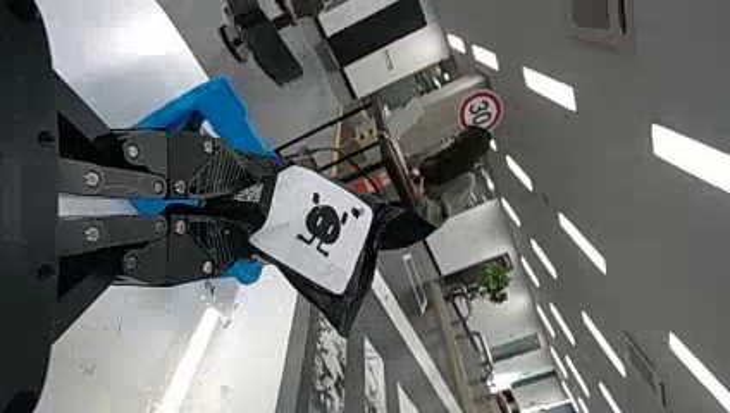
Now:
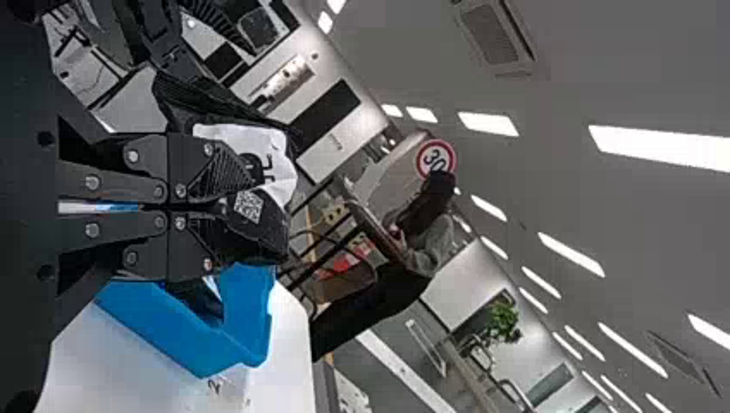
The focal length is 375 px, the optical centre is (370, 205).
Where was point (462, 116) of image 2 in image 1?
[525, 71]
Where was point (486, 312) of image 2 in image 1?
[481, 269]
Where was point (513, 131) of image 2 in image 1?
[572, 105]
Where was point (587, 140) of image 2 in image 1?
[646, 138]
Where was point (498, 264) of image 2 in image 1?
[509, 228]
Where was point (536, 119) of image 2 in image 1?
[601, 100]
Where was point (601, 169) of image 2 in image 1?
[646, 173]
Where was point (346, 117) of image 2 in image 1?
[408, 36]
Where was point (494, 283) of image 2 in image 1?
[499, 244]
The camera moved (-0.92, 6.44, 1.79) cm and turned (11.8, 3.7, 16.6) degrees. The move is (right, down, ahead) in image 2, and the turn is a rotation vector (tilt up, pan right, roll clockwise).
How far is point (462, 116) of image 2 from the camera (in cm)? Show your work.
In image 1: (525, 71)
Lens distortion: small
With the camera's turn undone = (525, 71) rotated by (-11.8, -3.7, -16.6) degrees = (459, 122)
Disparity in y = 122 - 116 = 6 px, too small to triangulate
Estimated depth: about 453.8 cm
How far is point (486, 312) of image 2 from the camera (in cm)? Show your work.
In image 1: (481, 269)
Lens distortion: small
With the camera's turn undone = (481, 269) rotated by (-11.8, -3.7, -16.6) degrees = (485, 316)
Disparity in y = 316 - 312 = 4 px, too small to triangulate
Estimated depth: about 724.2 cm
